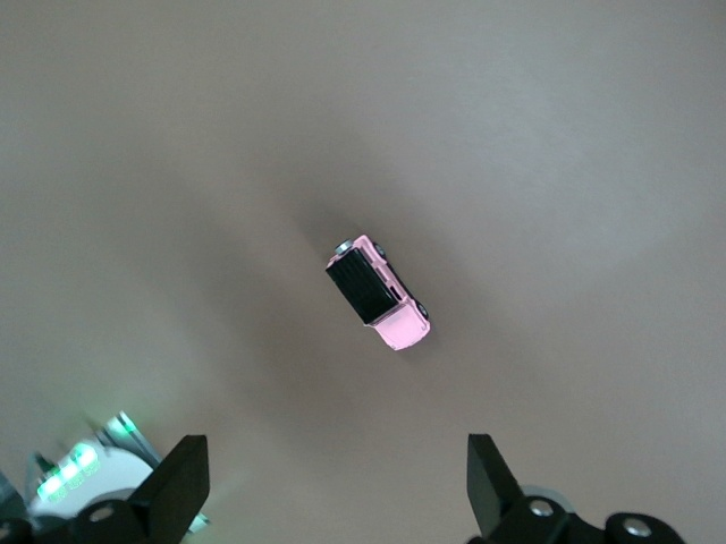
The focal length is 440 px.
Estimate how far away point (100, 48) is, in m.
0.484
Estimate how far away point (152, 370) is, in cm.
57.3
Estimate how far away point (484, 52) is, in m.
0.409
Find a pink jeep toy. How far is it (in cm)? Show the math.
Pixel: (359, 269)
Opposite edges: (341, 243), (415, 342)
Apparent size = √((415 - 341)² + (342 - 243)²) = 124 px
Physical size ≈ 12.7 cm
Distance from the camera = focal length × physical size / apparent size = 440 × 12.7 / 124 = 45.1 cm
